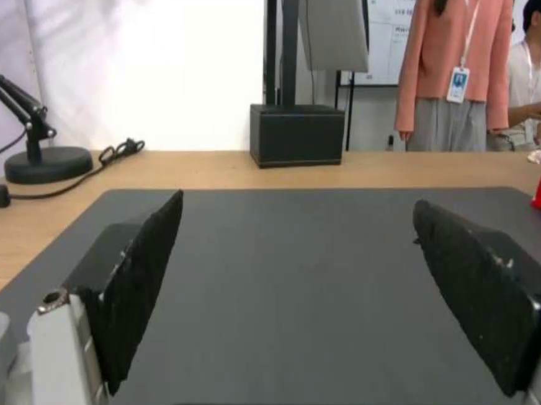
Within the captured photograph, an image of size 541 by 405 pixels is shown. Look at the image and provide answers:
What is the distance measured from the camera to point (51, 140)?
75.9cm

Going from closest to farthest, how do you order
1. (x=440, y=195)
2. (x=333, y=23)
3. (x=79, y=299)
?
1. (x=79, y=299)
2. (x=440, y=195)
3. (x=333, y=23)

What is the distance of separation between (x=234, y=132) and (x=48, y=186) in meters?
0.421

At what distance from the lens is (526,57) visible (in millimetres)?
1818

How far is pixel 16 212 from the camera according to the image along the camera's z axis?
0.466 m

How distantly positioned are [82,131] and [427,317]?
2.694 ft

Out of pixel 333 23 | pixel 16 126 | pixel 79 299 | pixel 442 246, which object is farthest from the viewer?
pixel 333 23

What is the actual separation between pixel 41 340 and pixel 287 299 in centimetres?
25.9

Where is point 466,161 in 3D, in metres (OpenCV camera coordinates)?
(0.524, -0.082, 0.792)

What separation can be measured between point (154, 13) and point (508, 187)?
84.5 centimetres

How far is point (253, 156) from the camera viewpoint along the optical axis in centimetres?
72.4

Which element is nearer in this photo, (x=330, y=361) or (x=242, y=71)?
(x=330, y=361)

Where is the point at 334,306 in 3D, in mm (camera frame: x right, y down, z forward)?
(65, 80, 304)

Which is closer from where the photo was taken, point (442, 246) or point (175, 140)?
point (442, 246)

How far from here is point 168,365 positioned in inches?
9.55

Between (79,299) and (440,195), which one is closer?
(79,299)

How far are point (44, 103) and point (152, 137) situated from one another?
0.258 metres

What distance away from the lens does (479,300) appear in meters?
0.092

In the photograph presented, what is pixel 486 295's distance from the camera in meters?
0.089

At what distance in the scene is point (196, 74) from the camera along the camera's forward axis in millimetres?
764

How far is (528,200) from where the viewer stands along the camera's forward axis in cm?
55.6

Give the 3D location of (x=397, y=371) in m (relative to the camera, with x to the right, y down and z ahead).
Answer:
(0.104, 0.104, 0.241)
